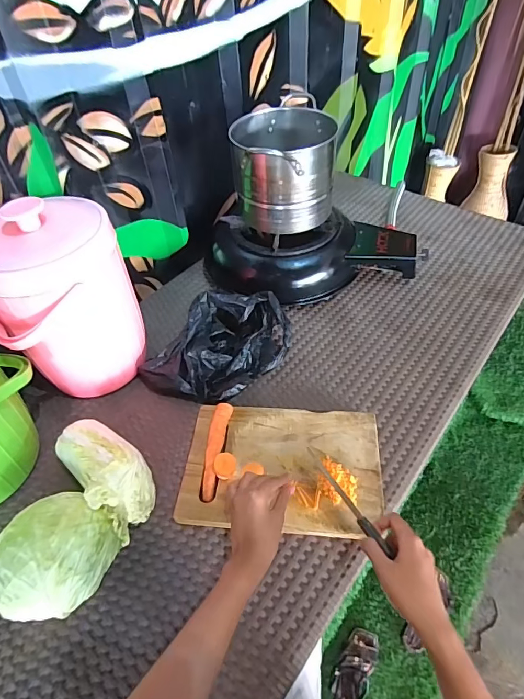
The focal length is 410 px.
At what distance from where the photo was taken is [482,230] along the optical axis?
108.2 centimetres

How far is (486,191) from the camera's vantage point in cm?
201.4

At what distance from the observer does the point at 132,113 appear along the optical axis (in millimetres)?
790

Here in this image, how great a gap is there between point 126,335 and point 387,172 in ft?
4.873

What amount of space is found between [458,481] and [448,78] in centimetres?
170.5

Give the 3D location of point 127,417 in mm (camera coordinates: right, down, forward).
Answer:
(-245, 124, 750)

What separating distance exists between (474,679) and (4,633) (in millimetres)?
546

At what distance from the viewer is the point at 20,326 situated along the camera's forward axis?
2.039 feet

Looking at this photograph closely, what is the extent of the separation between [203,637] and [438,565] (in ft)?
3.810

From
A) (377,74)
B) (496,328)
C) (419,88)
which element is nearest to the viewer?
(496,328)

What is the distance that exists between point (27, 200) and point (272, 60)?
74.8 centimetres

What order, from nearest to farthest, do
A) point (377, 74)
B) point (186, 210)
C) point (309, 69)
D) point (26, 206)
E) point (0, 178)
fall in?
point (26, 206)
point (0, 178)
point (186, 210)
point (309, 69)
point (377, 74)

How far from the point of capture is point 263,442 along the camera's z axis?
0.670 m

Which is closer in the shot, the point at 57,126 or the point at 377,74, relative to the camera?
the point at 57,126

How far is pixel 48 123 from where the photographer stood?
0.690 m

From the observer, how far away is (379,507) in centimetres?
58.3

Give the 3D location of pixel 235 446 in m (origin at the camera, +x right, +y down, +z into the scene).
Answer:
(-0.044, 0.158, 0.675)

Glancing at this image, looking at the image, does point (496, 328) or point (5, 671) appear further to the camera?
point (496, 328)

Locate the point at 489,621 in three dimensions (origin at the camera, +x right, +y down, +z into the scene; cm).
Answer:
(66.8, 80.1, 121.1)

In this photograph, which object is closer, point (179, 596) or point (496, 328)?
point (179, 596)

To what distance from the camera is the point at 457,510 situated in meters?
1.410

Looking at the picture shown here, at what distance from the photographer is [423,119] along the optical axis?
187.4 cm

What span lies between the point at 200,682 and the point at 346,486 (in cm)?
30.6
